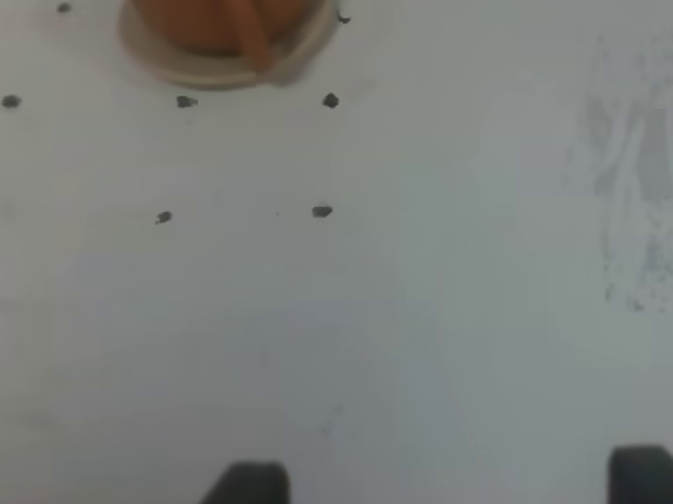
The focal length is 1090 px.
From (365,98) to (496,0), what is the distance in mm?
92

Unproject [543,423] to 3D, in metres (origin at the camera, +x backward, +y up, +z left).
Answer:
(-0.393, -0.062, -0.075)

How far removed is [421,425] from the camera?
0.400 metres

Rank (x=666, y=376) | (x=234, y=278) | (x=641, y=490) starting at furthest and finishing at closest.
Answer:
(x=234, y=278), (x=666, y=376), (x=641, y=490)

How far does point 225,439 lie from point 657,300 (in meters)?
0.173

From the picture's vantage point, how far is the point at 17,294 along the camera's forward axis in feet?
1.536

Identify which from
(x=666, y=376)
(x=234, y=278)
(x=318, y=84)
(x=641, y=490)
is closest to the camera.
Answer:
(x=641, y=490)

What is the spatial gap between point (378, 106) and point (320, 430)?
0.564 ft

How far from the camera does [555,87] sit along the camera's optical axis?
1.644 ft

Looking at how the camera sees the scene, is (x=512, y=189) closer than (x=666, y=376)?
No

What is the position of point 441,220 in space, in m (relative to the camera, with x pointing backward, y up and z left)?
(-0.461, 0.013, -0.045)

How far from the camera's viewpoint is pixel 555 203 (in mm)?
457

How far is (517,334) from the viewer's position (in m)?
0.419

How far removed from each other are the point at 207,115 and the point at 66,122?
0.068 meters

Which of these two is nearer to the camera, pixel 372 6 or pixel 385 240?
pixel 385 240

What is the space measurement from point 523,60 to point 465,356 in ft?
0.556

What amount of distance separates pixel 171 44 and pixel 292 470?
23.9cm

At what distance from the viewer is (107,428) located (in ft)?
1.378

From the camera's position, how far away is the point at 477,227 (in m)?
0.455

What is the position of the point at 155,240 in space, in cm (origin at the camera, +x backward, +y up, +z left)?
(-47.7, 0.5, 7.8)

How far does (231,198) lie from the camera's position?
486mm

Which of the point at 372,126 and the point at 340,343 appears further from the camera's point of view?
the point at 372,126

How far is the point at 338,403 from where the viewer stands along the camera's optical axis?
41.2 cm
